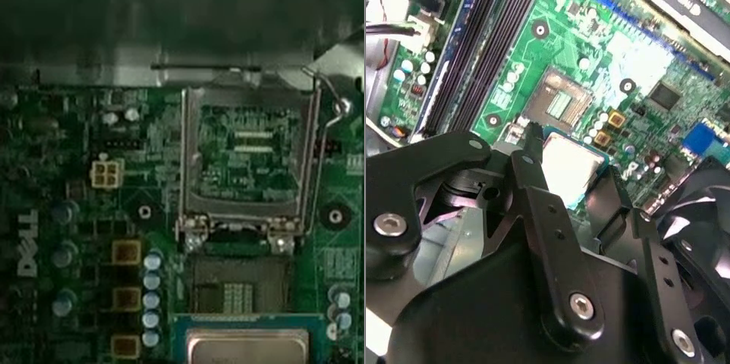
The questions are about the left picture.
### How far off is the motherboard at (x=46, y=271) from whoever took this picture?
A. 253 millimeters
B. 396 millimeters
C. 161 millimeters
A

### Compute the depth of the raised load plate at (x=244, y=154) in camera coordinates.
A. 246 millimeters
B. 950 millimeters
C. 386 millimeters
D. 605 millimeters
A

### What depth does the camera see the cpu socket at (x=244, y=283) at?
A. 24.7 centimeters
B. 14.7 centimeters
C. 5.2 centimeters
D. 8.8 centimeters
A

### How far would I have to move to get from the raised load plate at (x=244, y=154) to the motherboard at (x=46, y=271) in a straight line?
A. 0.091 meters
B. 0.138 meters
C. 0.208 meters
A

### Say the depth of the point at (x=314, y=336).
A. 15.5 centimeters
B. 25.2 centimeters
A

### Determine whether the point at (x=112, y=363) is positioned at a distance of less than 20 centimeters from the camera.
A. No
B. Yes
A

